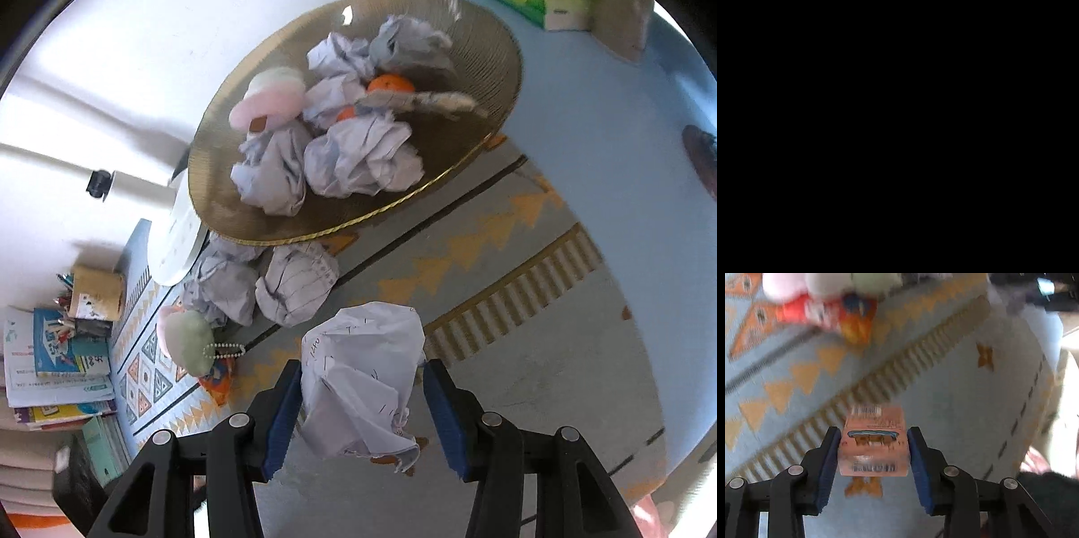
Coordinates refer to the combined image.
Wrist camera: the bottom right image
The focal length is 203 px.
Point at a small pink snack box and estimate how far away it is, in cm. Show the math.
Pixel: (874, 443)
Edges: (840, 441), (907, 440)
Size in the image = √((907 − 840)² + (441 − 440)²) = 67 px
Actual size ≈ 3.5 cm
Depth = focal length × actual size / size in the image = 203 × 3.5 / 67 = 10.6 cm
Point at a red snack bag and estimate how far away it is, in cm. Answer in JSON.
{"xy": [834, 314], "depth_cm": 16.1}
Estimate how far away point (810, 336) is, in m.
0.157
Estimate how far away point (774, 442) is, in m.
0.129
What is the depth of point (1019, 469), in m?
0.197
